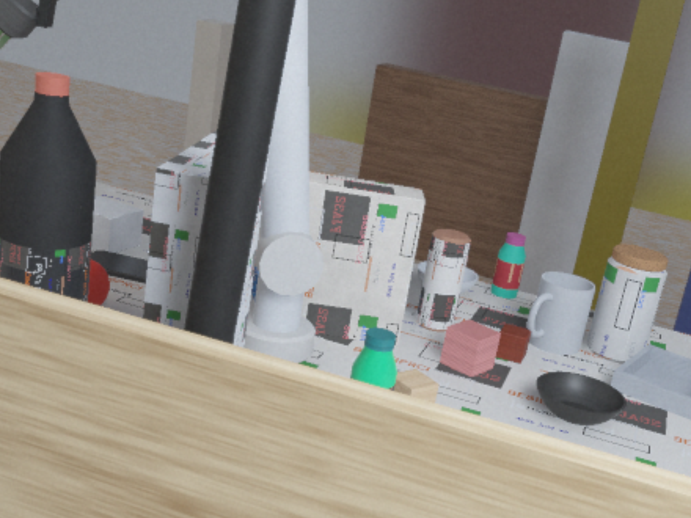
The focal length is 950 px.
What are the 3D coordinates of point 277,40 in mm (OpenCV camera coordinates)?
(-50, -161, 712)

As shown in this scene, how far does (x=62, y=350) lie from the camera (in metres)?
0.538

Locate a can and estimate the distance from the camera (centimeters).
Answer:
(443,280), 127.0 centimeters

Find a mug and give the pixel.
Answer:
(559, 313)

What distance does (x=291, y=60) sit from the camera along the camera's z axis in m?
1.020

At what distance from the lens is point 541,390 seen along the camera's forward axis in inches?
42.76

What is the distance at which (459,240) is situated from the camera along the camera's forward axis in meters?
1.257

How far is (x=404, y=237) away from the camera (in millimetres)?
1184

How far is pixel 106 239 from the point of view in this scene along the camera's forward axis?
1.379 m

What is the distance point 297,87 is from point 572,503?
2.201ft

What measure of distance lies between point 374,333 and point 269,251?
7.85 inches

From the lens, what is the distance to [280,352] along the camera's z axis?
1109 millimetres

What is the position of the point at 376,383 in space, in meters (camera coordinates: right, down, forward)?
(0.030, 0.122, 0.925)

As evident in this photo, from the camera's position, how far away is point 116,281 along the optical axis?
129.4 cm

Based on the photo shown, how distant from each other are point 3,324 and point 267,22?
294 millimetres

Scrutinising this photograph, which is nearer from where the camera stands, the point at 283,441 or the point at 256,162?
the point at 283,441

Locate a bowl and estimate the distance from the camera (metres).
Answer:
(580, 397), 1.137 metres

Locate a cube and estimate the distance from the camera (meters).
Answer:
[470,347], 1.164 meters

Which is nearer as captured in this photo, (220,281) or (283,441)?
(283,441)

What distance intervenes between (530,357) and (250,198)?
63.1 centimetres
